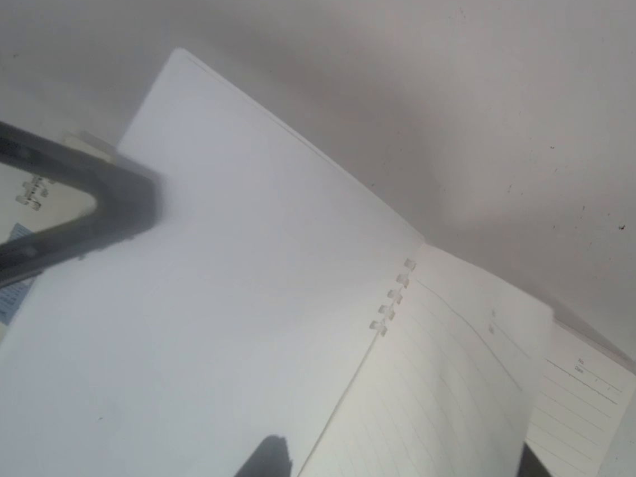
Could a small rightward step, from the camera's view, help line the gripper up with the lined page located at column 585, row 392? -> yes
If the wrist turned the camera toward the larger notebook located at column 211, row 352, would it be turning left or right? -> left
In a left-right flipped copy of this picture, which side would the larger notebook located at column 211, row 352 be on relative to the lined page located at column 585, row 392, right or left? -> right
